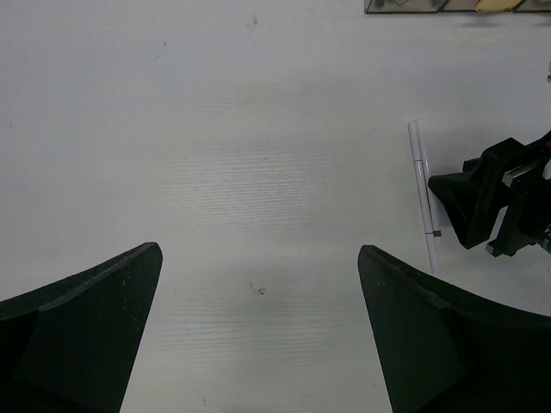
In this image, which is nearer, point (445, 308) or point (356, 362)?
point (445, 308)

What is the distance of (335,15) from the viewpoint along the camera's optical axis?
1.137 feet

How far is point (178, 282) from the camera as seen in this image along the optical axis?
0.33 m

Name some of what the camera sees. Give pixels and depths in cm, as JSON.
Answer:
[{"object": "white sticks", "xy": [421, 182], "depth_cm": 33.5}]

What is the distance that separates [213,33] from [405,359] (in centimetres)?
34.8

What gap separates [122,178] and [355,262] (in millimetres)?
244

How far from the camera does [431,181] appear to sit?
0.32m

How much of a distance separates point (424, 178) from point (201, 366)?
28.7 centimetres

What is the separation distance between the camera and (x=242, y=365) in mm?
322

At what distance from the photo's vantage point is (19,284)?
0.32 meters

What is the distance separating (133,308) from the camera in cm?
12.1

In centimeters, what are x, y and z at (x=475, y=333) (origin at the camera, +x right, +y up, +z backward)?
(4.0, -2.4, -6.5)

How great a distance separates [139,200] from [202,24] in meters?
0.19

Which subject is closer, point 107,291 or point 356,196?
point 107,291

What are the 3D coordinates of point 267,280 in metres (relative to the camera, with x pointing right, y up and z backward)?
(-0.004, -0.066, -0.328)

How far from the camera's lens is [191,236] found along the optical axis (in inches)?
12.96

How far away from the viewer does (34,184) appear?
0.33 meters

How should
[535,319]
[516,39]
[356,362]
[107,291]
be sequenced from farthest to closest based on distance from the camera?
[516,39], [356,362], [107,291], [535,319]
